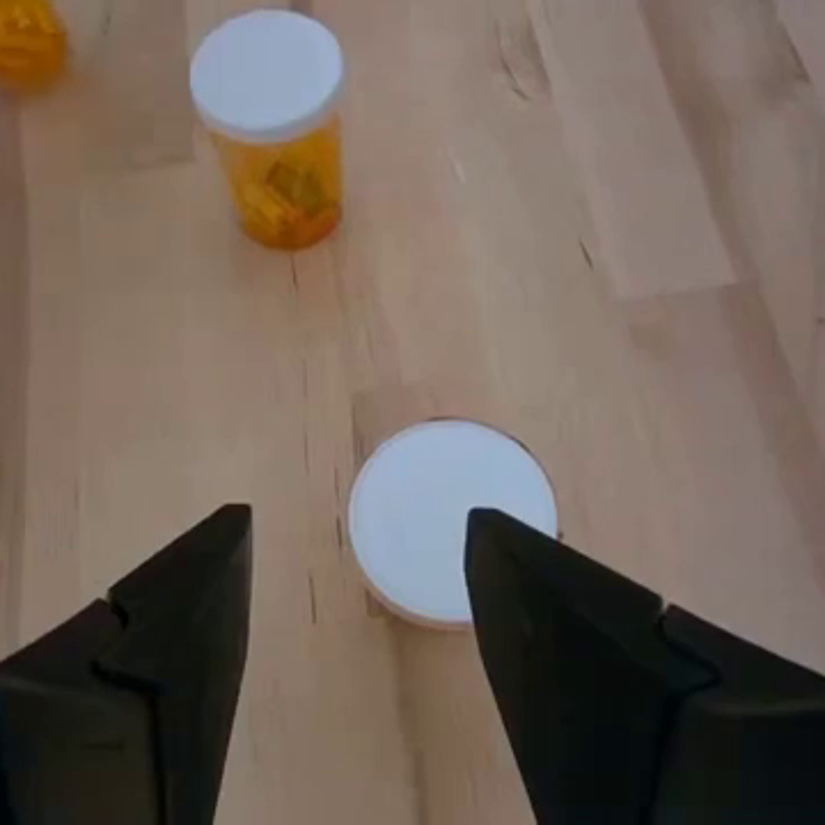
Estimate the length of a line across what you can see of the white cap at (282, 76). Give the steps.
Real span ≈ 4.4 cm
Endpoints: (191, 76), (342, 76)
Apparent span = 342 - 191 = 151 px
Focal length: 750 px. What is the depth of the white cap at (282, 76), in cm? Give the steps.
Distance = focal length * real span / apparent span = 750 * 4.4 / 151 = 21.9 cm
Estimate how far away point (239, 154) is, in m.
0.22
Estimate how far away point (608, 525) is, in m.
0.22
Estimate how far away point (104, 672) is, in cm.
6.1
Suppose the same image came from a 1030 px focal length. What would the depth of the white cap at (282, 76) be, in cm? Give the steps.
Distance = focal length * real span / apparent span = 1030 * 4.4 / 151 = 30.0 cm
